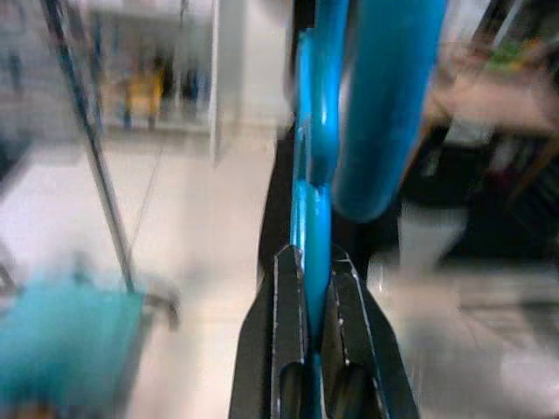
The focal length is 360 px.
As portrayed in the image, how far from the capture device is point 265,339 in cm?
7.0

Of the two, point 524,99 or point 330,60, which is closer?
point 330,60

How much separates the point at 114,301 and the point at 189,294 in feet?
0.738

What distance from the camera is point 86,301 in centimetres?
79.8

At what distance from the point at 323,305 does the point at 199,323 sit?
0.950 m

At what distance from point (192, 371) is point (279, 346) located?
0.925m

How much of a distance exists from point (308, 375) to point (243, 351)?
0.014 metres

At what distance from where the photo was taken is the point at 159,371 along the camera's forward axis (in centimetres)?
86.9

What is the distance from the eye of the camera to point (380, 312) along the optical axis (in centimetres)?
7.4

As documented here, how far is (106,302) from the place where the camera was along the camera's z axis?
80.1cm

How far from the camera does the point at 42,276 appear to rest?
0.825 meters

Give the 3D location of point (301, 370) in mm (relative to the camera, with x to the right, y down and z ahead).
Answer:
(4, 31, 65)

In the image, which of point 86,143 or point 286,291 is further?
point 86,143

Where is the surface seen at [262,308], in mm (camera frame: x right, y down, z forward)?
(-4, 22, 77)

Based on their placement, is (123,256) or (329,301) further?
(123,256)

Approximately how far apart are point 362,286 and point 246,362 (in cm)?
3.0

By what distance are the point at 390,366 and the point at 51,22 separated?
69.9 centimetres

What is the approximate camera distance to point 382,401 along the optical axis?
2.42 inches

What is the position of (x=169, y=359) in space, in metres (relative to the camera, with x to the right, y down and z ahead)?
(-0.282, 0.390, 0.888)

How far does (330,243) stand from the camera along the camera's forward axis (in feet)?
0.290

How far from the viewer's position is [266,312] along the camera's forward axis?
0.247 ft
